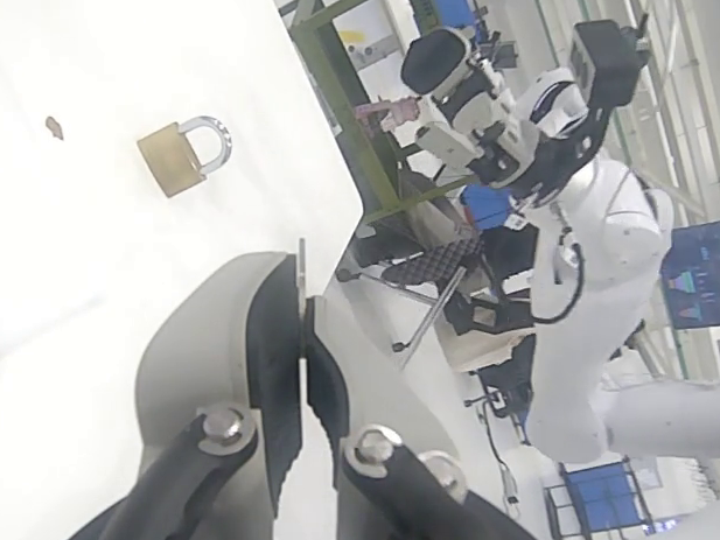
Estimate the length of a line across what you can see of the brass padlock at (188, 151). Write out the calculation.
Physical span ≈ 4.2 cm
Edges: (175, 123), (203, 180)
Span in pixels = sqrt((203 - 175)^2 + (180 - 123)^2) = 64 px
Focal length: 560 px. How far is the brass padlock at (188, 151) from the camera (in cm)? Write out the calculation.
Depth = focal length * physical span / span in pixels = 560 * 4.2 / 64 = 36.8 cm
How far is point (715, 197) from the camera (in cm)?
483.2
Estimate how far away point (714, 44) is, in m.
4.44
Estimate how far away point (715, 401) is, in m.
0.57
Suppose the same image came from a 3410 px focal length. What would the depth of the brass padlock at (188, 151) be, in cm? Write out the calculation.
Depth = focal length * physical span / span in pixels = 3410 * 4.2 / 64 = 223.8 cm
